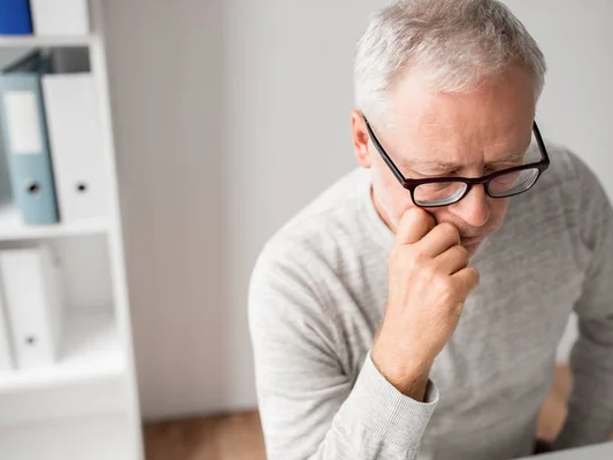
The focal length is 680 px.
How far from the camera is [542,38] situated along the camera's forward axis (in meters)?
1.98

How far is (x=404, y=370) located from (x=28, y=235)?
1.04 metres

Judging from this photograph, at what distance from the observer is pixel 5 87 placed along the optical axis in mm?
1462

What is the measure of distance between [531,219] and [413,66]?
17.7 inches

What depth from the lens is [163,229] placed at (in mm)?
1959

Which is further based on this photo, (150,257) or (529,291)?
(150,257)

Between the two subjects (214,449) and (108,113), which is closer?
(108,113)

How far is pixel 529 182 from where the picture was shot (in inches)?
38.8

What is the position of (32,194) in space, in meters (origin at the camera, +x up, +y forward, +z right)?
(0.08, 1.57, -0.64)

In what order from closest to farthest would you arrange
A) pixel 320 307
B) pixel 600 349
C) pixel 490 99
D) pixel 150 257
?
pixel 490 99 < pixel 320 307 < pixel 600 349 < pixel 150 257

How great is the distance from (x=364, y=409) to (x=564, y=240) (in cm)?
53

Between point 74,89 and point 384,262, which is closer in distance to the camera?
point 384,262

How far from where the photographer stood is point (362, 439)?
954mm

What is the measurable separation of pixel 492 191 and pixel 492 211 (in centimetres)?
4

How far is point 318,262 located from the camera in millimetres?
1094

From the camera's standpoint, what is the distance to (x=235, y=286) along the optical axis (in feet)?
6.81

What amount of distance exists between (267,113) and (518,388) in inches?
39.5

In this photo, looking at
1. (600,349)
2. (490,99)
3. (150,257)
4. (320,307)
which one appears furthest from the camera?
(150,257)

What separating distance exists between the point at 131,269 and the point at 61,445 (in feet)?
1.77

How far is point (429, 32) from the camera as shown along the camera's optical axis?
91 centimetres

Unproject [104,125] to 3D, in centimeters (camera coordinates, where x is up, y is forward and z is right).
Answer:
(24, 153, -46)

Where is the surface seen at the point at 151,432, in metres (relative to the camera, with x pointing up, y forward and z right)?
(-0.65, 2.16, -0.50)

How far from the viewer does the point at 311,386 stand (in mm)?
1062
